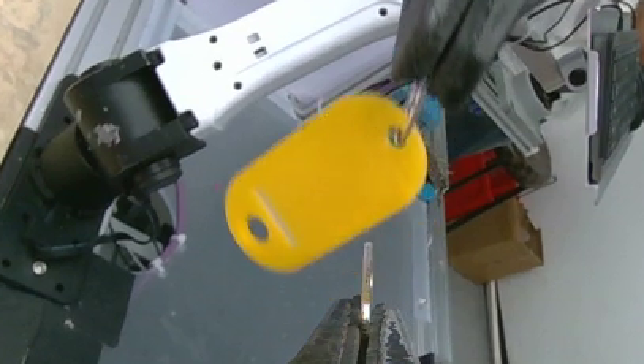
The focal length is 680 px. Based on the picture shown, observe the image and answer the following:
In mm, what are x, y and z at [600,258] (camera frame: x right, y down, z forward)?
(1123, 308, 2617)

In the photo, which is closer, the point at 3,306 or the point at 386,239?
the point at 3,306

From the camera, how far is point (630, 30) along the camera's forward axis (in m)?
0.736

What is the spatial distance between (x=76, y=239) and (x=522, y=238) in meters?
2.419

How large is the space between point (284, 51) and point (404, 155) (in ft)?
1.203

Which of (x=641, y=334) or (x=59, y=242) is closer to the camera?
(x=59, y=242)

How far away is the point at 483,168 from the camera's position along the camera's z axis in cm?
293.4

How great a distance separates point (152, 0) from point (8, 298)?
0.372m

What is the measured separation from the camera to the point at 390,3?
1.508 feet

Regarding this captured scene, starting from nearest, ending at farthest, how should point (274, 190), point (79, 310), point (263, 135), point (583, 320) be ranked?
point (274, 190)
point (79, 310)
point (263, 135)
point (583, 320)

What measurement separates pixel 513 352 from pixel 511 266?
35.7 centimetres

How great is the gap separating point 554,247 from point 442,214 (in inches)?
76.29

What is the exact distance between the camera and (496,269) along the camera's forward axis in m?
2.836

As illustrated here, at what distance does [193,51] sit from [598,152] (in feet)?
1.327

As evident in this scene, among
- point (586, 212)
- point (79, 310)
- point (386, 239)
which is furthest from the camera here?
point (586, 212)

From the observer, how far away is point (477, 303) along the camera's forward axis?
2856mm

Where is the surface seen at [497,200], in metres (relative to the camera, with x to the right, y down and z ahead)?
(0.756, 0.078, 2.849)

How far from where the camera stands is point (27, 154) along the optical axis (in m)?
0.548

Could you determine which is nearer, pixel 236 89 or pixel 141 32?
pixel 236 89

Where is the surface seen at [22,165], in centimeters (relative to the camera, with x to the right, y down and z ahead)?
(-22.3, -1.2, 54.1)

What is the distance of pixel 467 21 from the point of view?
97 millimetres

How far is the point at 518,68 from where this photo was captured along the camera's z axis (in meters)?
1.417

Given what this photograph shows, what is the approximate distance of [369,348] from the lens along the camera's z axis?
11.0 centimetres
